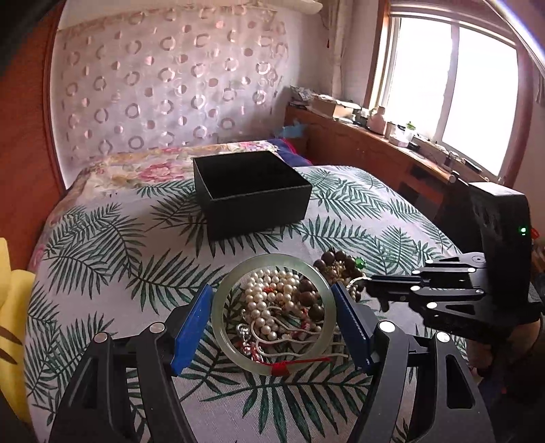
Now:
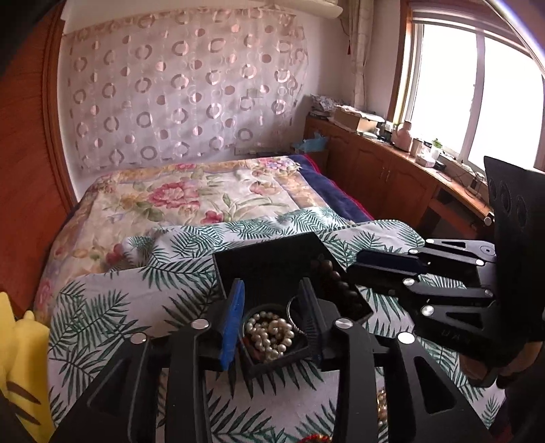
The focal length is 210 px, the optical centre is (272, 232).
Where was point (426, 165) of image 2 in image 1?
[399, 145]
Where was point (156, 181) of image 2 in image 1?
[144, 163]
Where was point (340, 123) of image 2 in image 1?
[317, 111]
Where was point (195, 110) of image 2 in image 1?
[180, 101]
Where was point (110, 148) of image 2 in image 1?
[99, 139]
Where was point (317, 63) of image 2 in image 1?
[297, 56]
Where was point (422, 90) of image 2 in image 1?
[397, 78]
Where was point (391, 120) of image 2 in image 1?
[366, 107]
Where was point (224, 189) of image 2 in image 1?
hidden
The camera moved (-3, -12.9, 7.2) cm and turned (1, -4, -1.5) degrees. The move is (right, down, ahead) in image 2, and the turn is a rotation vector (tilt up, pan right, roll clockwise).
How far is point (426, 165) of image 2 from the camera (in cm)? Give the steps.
In image 1: (399, 145)
Lens distortion: too large to triangulate
Depth by eye ≈ 106.2 cm
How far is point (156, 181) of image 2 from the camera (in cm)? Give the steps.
In image 1: (144, 163)
Lens distortion: too large to triangulate
Depth by eye ≈ 102.5 cm
